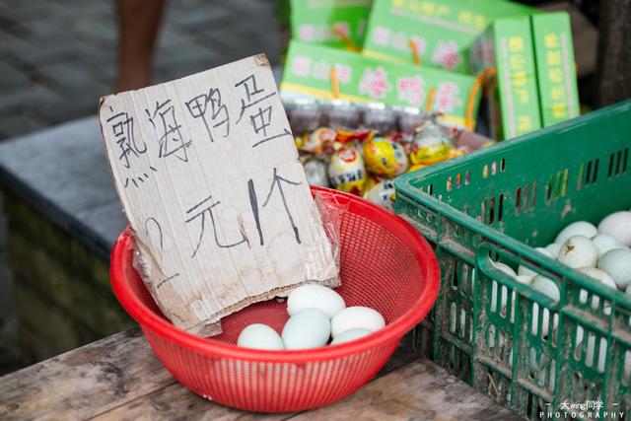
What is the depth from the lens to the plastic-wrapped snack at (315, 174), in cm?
226.8
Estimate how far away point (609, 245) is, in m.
1.936
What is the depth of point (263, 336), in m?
1.481
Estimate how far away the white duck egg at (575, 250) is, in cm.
184.4
